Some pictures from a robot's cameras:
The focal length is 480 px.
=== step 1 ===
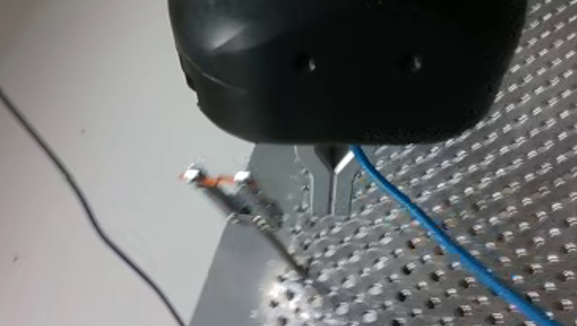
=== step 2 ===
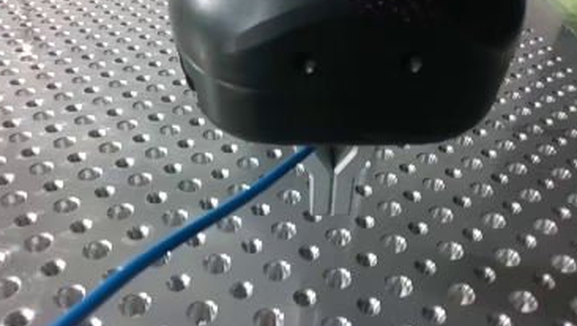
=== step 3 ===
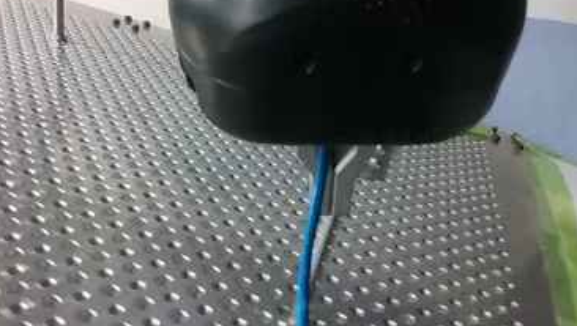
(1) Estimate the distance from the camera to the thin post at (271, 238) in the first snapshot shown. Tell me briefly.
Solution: I'd estimate 305 mm.
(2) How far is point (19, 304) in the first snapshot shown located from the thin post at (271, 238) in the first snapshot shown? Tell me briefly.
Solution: My estimate is 1088 mm.
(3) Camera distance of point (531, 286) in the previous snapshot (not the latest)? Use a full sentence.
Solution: The camera is 159 mm from point (531, 286) in the previous snapshot (not the latest).
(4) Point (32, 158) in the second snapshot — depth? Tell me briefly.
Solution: 200 mm, roughly.
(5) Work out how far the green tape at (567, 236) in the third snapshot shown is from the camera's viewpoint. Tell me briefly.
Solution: That's 421 mm.
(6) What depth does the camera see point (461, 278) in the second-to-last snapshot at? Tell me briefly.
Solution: I'd say 159 mm.
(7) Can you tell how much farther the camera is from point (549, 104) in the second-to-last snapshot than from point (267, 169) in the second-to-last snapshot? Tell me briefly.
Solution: Estimated 72 mm.
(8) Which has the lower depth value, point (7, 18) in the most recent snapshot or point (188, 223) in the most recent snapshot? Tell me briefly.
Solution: Going with point (188, 223) in the most recent snapshot.
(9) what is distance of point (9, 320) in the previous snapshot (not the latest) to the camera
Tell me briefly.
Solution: 136 mm or so.
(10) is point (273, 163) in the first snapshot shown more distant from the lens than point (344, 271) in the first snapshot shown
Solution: yes
